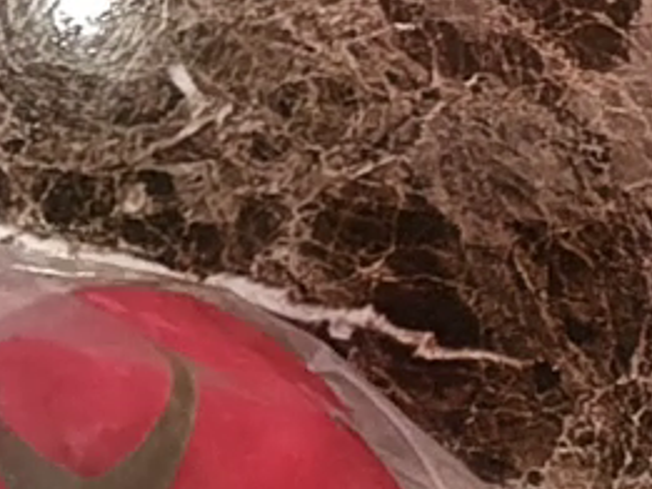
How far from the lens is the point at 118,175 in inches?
6.69

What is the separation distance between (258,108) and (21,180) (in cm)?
5.2

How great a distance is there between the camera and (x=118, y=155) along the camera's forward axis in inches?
6.68

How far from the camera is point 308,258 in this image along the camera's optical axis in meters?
0.17

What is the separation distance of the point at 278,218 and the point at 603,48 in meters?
0.07

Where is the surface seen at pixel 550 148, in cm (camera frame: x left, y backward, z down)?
(-4.5, -16.6, -1.8)

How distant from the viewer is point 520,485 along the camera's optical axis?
16.8 cm

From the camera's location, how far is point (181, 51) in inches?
6.65

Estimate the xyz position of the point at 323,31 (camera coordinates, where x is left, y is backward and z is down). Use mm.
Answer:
(0, -168, -42)

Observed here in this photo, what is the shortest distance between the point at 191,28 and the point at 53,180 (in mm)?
43

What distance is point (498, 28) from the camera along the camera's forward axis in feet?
0.55

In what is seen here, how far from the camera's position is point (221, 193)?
0.17 metres

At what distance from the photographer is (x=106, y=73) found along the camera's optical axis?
6.68 inches

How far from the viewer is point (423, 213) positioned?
168 millimetres

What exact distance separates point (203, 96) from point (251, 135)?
1.3 centimetres

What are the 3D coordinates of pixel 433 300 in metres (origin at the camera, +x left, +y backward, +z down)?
(-0.021, -0.168, 0.011)

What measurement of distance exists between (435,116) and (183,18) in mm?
55

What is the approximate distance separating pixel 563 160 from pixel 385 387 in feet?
0.19
